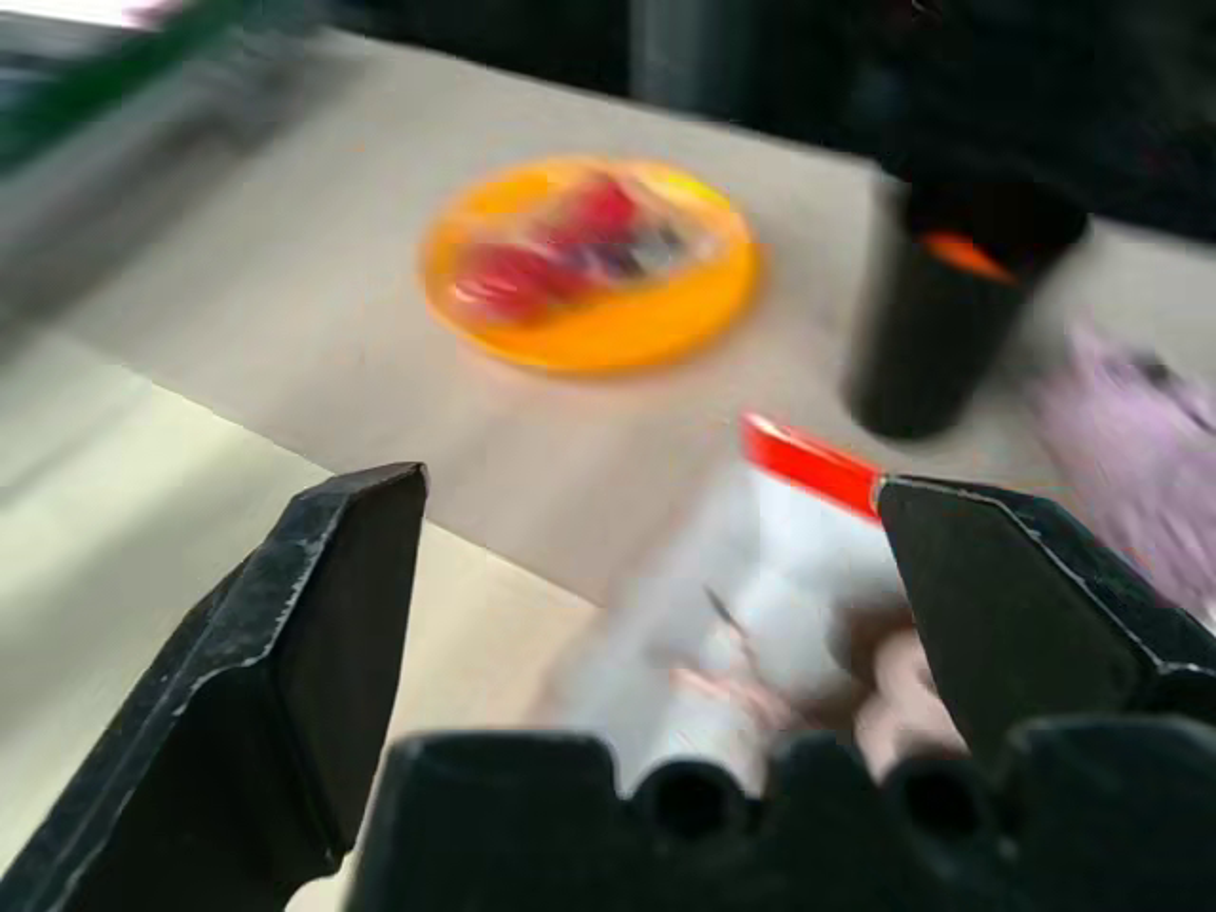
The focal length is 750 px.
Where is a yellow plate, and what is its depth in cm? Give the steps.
Pixel: (639, 327)
Endpoints: (422, 265), (757, 265)
Apparent span = 757 - 422 = 335 px
True span ≈ 19.2 cm
Distance = focal length · true span / apparent span = 750 · 19.2 / 335 = 43.0 cm
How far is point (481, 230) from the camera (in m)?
0.45
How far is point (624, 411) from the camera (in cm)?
36.8
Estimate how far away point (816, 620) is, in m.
0.28
